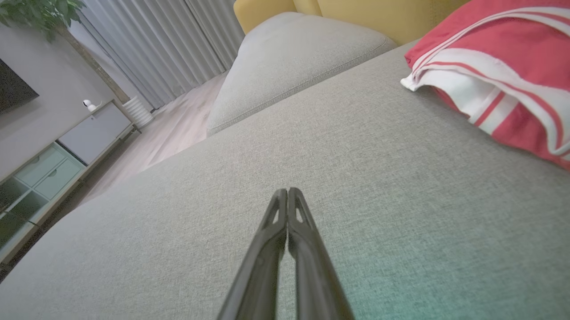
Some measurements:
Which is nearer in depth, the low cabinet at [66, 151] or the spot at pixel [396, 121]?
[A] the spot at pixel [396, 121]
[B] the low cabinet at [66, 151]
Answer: [A]
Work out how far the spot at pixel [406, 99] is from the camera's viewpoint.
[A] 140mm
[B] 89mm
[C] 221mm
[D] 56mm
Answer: [C]
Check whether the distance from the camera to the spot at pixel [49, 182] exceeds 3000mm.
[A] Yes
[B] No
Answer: [B]
